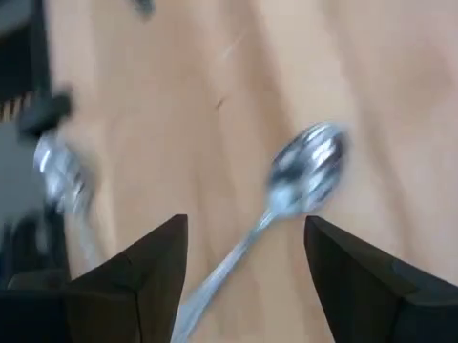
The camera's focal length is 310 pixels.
**Question:** Suppose a detector swapped the horizontal pixel positions of the silver handle seen at (191,311) and the spoon seen at (305,172), with x growing rightward. Would the x-value it gives the spoon seen at (305,172) be too large or too small?
**Answer:** Too small

**Question:** After a quarter turn to the right, which edge would the spoon seen at (305,172) be closer to, the top or bottom?
**Answer:** Bottom

**Question:** After a quarter turn clockwise of the image, which of the spoon seen at (305,172) or the silver handle seen at (191,311) lies closer to the left edge?
**Answer:** The silver handle

**Question:** Cropping slivers off the image's lower edge, which object is lost sooner, the silver handle seen at (191,311) or the spoon seen at (305,172)?
**Answer:** The silver handle

